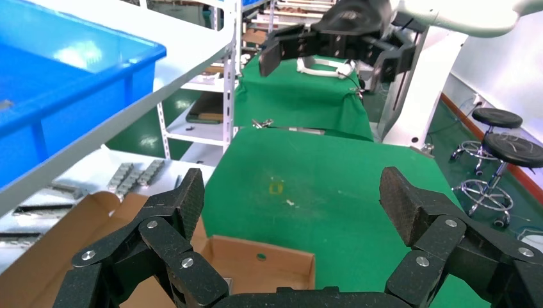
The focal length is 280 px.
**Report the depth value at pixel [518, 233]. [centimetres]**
169.5 cm.

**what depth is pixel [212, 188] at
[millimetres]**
639 mm.

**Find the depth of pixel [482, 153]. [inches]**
87.6 in.

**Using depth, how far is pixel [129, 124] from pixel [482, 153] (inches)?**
104.6 in.

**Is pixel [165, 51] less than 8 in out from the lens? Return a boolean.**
False

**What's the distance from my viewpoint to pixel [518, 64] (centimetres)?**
228.7 cm.

